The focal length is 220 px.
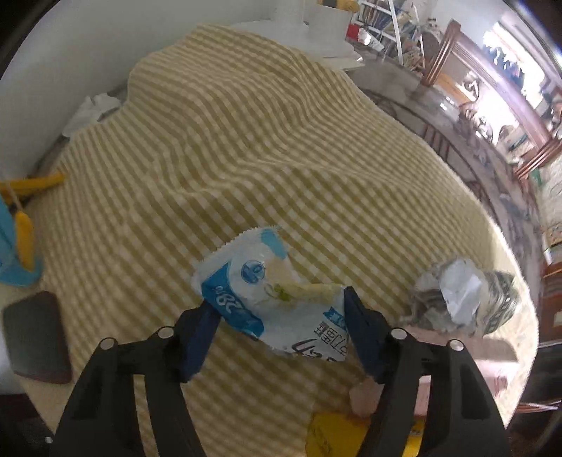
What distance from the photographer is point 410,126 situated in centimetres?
21.4

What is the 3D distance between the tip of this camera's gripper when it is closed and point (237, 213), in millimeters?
58

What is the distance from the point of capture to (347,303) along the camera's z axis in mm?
97

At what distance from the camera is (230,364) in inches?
4.19

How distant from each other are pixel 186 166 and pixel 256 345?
0.120m

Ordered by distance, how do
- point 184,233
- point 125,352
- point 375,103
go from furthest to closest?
point 375,103 → point 184,233 → point 125,352

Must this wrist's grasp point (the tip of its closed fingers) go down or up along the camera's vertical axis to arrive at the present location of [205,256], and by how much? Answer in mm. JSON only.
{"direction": "up", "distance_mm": 24}

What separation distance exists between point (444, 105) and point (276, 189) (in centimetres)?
43.2

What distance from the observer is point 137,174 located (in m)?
0.119

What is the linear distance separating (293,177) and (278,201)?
0.023 m

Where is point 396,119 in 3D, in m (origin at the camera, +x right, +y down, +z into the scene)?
(0.144, -0.146, 0.213)

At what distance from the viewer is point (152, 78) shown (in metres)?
0.134

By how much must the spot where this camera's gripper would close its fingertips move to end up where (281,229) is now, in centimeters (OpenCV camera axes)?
(-0.1, -4.1, 0.9)

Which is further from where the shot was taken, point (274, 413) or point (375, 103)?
point (375, 103)

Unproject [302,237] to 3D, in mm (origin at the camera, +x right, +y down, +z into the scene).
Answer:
(14, 0, 138)

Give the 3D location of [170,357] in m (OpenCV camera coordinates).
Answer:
(-0.043, 0.047, 0.066)

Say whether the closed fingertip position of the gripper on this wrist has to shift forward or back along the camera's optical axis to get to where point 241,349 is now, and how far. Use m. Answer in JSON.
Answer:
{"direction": "back", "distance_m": 0.019}

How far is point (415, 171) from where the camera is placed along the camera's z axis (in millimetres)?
177

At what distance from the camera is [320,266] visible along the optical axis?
13.3cm

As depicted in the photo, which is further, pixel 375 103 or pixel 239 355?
pixel 375 103

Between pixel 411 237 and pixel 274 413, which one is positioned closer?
pixel 274 413

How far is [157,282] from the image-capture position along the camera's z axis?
0.372 feet

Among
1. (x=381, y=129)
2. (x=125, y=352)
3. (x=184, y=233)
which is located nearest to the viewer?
(x=125, y=352)

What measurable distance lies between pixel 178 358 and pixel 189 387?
0.053 meters

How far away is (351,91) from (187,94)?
0.573ft

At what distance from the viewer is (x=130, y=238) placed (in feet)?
0.343

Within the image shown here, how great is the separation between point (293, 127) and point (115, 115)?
0.645ft
